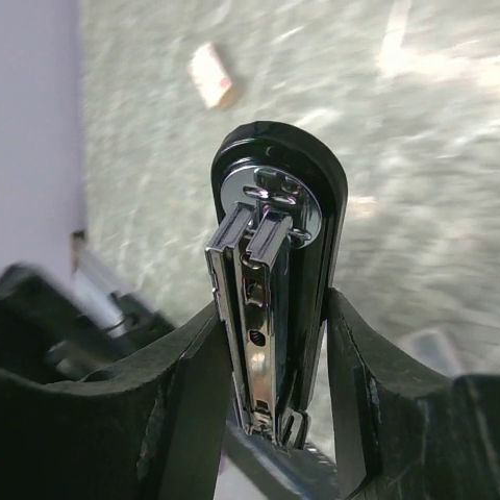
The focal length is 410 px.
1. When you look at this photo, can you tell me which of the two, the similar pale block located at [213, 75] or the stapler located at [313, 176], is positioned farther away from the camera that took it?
the similar pale block
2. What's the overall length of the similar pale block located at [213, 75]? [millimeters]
61 mm
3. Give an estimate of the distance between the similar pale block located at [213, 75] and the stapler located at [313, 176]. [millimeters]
325 mm
